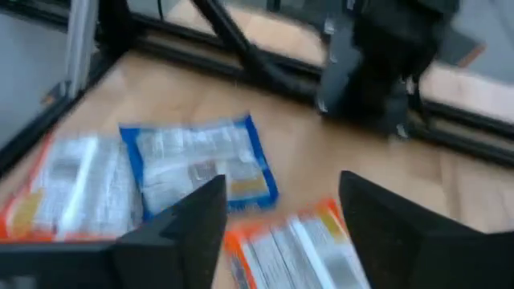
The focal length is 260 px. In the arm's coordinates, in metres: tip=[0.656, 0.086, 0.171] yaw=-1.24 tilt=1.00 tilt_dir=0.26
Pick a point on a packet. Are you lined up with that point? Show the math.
Packet: at (179, 155)
Spot straight below the gripper: (251, 265)
Offset right in the image ≈ -0.076 m
Offset up in the image ≈ 0.096 m
Image right, in the arm's axes = (cos(yaw), sin(yaw)) = (cos(-1.24), sin(-1.24)) = (0.325, -0.946)
Image up, in the arm's axes = (-sin(yaw), cos(yaw)) = (0.946, 0.325)
Move = offset right × image right + offset up × image up = -0.076 × (0.325, -0.946) + 0.096 × (0.946, 0.325) = (0.066, 0.103) m
Goal = tip + move = (0.656, 0.086) + (0.066, 0.103) = (0.722, 0.189) m
Distance to move = √(0.066² + 0.103²) = 0.122 m
Lined up (within 0.02 m)? 0.122 ≥ 0.02, so no
